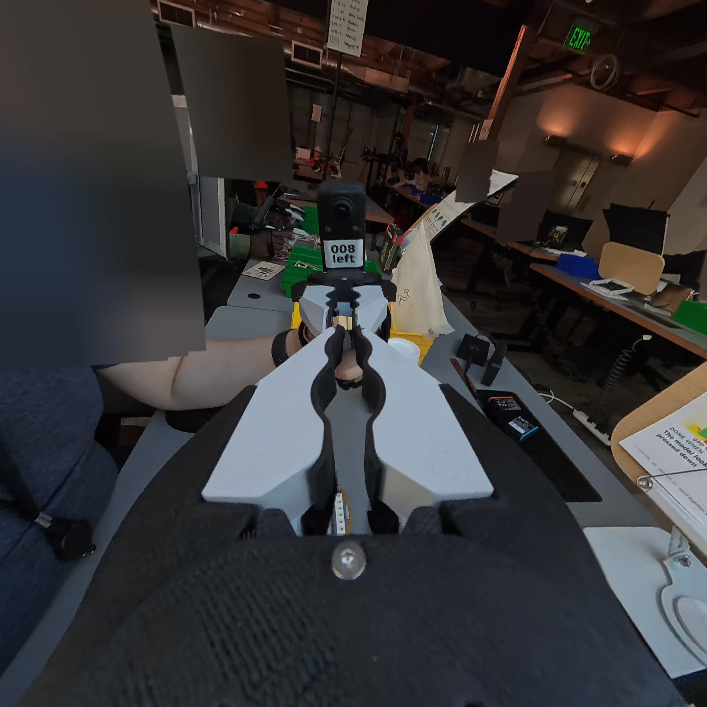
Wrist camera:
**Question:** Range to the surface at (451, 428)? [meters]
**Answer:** about 0.080 m

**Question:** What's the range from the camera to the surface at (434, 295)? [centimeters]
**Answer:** about 57.6 cm

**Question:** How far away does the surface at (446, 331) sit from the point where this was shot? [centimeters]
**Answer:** about 56.3 cm

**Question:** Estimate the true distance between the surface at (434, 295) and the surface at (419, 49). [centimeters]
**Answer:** about 532.0 cm

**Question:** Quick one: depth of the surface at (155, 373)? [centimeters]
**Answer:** about 39.3 cm

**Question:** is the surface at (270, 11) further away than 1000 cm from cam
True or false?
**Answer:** false

